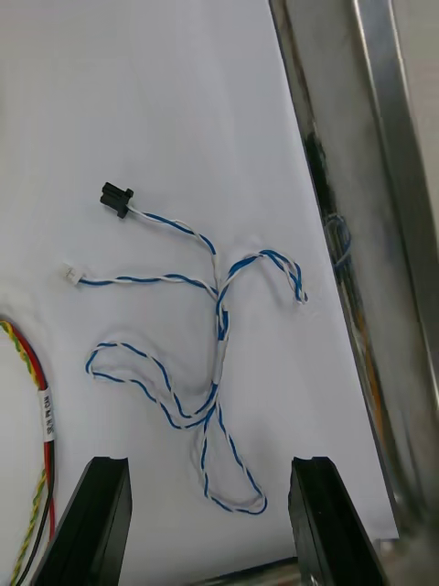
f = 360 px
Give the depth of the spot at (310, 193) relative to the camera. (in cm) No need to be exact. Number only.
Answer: 13
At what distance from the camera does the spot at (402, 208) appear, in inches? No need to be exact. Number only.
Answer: 5
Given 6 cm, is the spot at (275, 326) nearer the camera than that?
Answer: Nope
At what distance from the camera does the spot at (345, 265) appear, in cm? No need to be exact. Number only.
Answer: 14
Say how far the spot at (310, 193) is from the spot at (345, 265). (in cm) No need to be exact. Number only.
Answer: 3
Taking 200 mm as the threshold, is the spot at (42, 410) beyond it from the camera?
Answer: Nope
